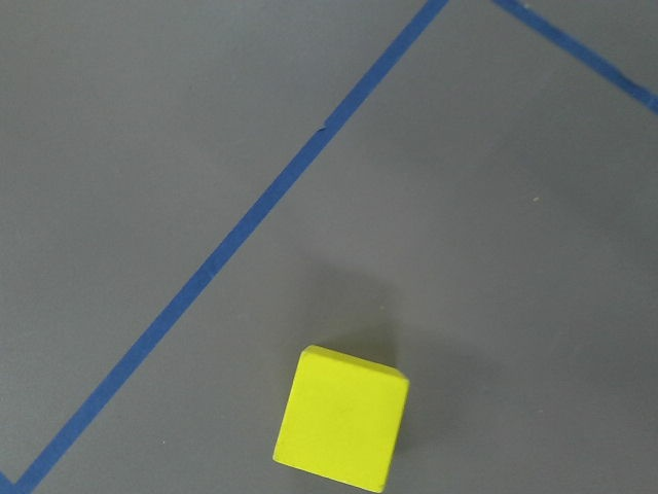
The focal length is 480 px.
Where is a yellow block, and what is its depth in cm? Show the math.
Location: (345, 401)
Endpoints: (288, 402), (397, 433)
Size in pixels = sqrt((397 - 288)^2 + (433 - 402)^2) = 113 px
Physical size ≈ 4.9 cm
Distance from the camera = focal length * physical size / size in pixels = 480 * 4.9 / 113 = 20.8 cm
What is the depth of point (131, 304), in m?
0.271
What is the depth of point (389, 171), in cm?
27.7
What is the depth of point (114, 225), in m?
0.277
